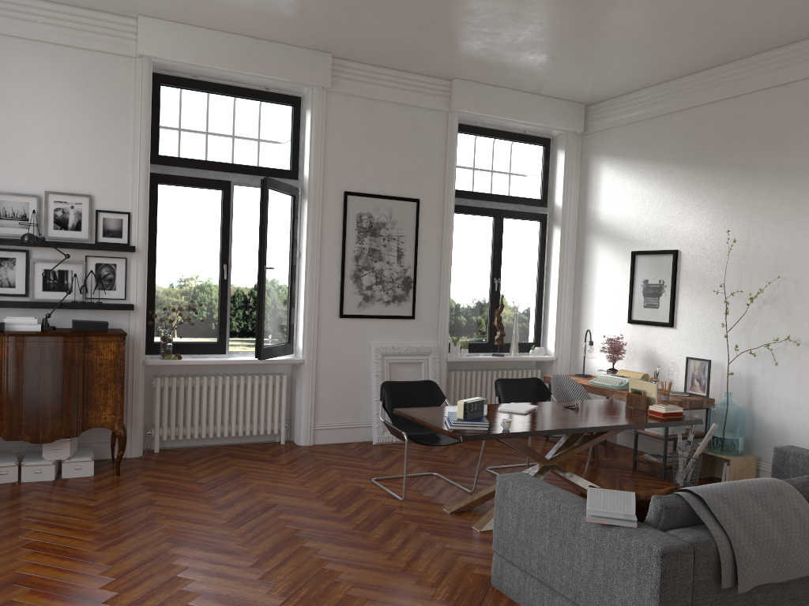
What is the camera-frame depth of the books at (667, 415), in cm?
561.4
